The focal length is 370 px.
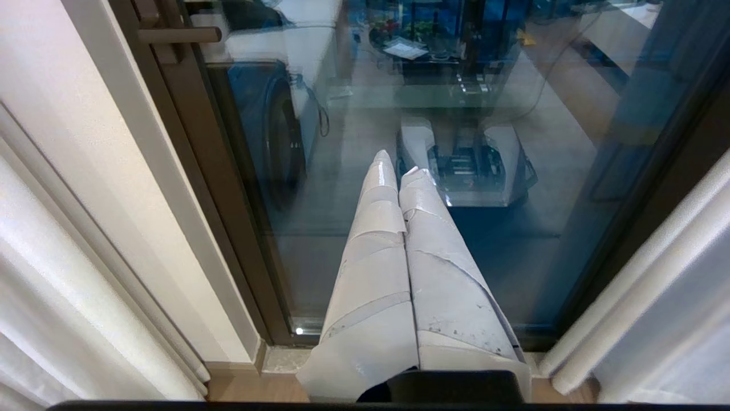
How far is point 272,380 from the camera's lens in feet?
4.12

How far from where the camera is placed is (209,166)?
74.2 centimetres

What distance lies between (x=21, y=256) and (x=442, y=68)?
79.4 centimetres

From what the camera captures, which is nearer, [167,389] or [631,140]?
[631,140]

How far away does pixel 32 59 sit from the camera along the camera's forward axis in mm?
498

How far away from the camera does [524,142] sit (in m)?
0.72

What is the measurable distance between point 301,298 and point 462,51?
2.726 feet

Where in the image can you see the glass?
(514,256)

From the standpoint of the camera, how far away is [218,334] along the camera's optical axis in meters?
1.05

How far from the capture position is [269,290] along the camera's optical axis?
1059 mm

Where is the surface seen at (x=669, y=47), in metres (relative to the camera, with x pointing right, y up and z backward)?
(0.481, 0.263, -0.580)

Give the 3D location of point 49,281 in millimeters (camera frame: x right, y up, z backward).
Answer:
(-592, -126, -685)

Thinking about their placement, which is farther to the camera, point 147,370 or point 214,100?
point 147,370

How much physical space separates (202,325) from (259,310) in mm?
176

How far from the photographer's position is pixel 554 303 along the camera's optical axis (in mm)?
1113

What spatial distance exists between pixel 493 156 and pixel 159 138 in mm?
633

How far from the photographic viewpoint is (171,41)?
1.803ft
